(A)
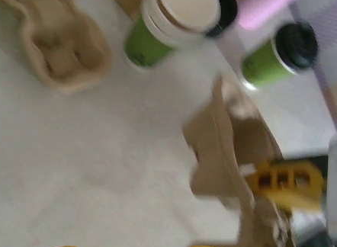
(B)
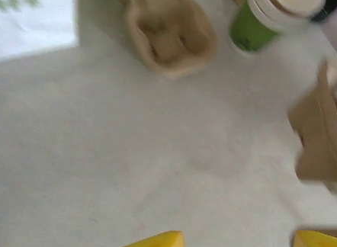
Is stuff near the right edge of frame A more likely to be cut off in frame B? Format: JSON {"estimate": "yes"}
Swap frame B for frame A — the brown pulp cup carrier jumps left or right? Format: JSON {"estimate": "left"}
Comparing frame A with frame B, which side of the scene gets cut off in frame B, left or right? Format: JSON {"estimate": "right"}
